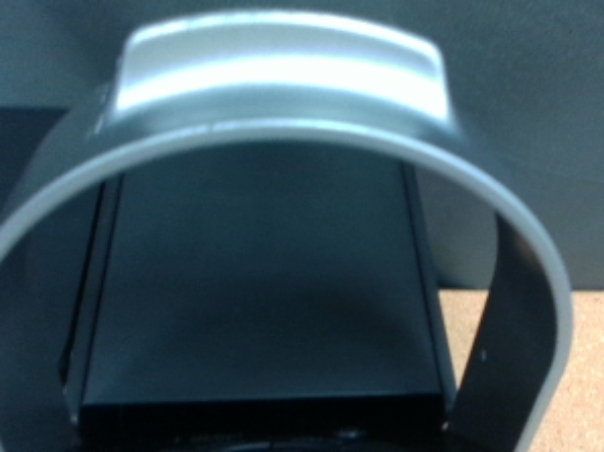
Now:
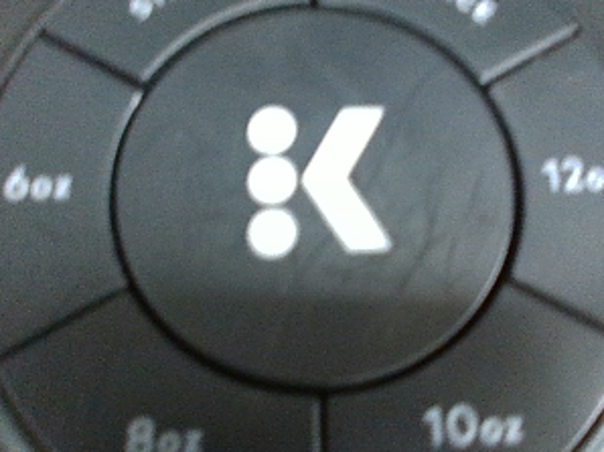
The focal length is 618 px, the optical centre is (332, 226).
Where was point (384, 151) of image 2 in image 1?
out of view
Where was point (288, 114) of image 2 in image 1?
out of view
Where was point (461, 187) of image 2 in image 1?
out of view
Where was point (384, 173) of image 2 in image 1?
out of view
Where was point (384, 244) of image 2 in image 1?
out of view
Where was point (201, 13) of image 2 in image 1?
out of view
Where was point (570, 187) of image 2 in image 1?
out of view
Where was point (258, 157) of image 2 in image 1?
out of view
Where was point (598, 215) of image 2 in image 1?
out of view
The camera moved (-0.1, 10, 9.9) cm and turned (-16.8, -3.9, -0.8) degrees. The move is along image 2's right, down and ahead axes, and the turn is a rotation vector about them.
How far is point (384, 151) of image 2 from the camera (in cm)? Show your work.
Same point in image 1: out of view, so can't triangulate
Estimated depth: about 6.2 cm
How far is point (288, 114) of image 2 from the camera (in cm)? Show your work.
Same point in image 1: out of view, so can't triangulate
Estimated depth: about 6.2 cm
